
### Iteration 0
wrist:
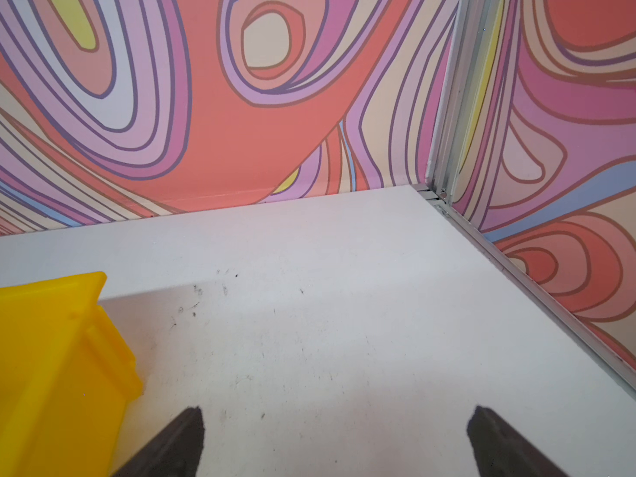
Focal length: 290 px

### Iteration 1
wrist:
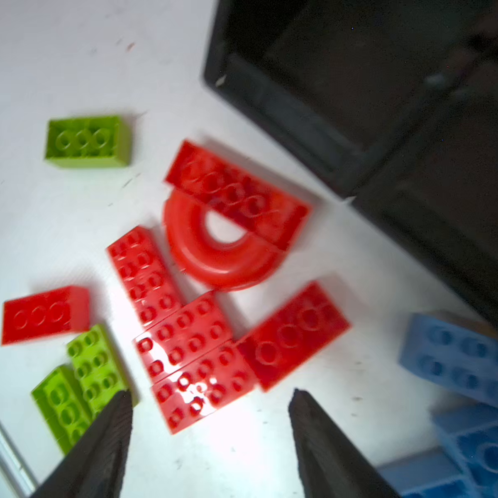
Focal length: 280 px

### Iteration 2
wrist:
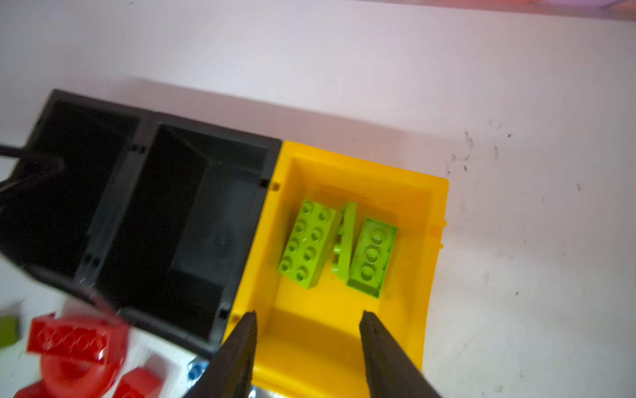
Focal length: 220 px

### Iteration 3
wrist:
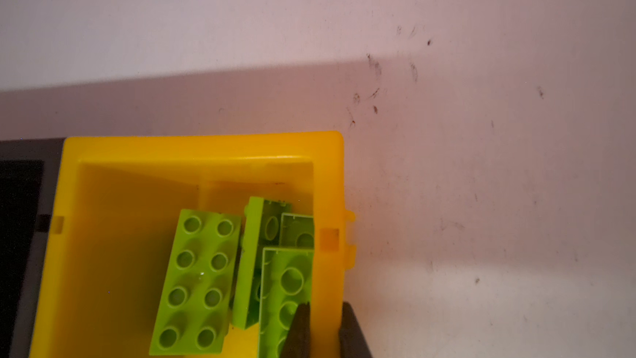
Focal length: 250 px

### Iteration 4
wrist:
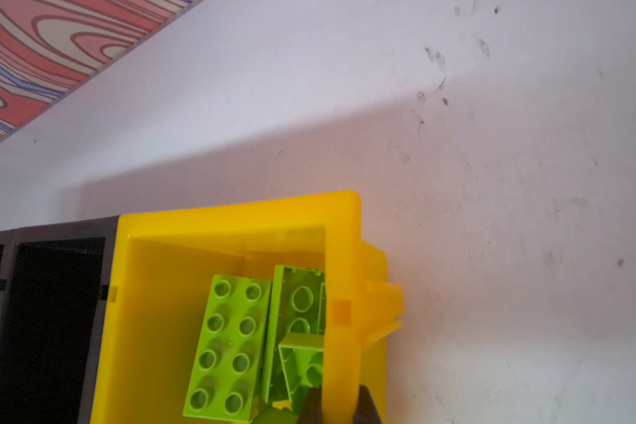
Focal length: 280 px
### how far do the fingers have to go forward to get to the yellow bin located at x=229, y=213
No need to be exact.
~4 cm

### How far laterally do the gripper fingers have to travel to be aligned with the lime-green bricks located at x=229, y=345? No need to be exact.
5 cm left

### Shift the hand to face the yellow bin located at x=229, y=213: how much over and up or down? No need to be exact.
4 cm left, 5 cm up

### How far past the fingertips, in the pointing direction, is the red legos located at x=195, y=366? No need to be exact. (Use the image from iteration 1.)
~7 cm

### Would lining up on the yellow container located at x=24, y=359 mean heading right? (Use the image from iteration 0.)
Nope

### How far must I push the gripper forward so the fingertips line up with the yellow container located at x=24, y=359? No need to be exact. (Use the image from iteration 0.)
~8 cm

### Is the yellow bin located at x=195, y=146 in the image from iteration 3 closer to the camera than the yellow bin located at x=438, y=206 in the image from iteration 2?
Yep

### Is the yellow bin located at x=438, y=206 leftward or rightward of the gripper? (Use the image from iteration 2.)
Right

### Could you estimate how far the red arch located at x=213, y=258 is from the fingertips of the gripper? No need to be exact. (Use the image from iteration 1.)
~11 cm

